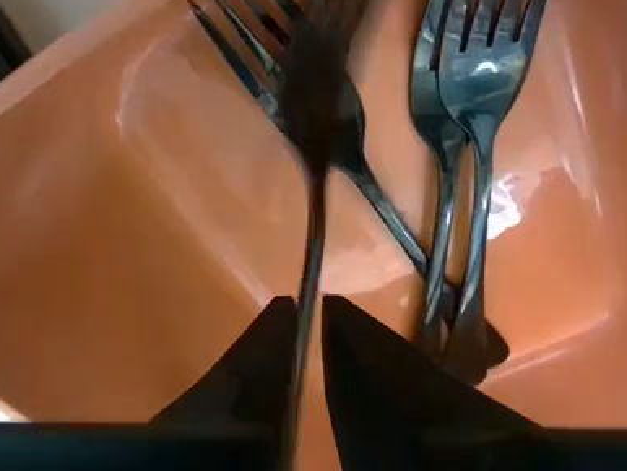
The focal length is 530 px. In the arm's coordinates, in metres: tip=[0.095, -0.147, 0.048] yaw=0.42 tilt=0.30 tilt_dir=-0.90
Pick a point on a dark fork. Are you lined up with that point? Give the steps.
Dark fork: pixel (304, 138)
Going straight down, the gripper lands at: (275, 167)
Offset right in the picture ≈ 0.009 m
Offset up in the picture ≈ 0.009 m
Picture right, in the arm's axes = (cos(yaw), sin(yaw)) = (cos(0.42), sin(0.42)) = (0.913, 0.408)
Picture up, in the arm's axes = (-sin(yaw), cos(yaw)) = (-0.408, 0.913)
Move = offset right × picture right + offset up × picture up = 0.009 × (0.913, 0.408) + 0.009 × (-0.408, 0.913) = (0.005, 0.012) m
Target = tip + move = (0.095, -0.147) + (0.005, 0.012) = (0.100, -0.135) m
Length of the move = √(0.005² + 0.012²) = 0.013 m
Lined up (within 0.02 m)? 0.013 < 0.02, so yes
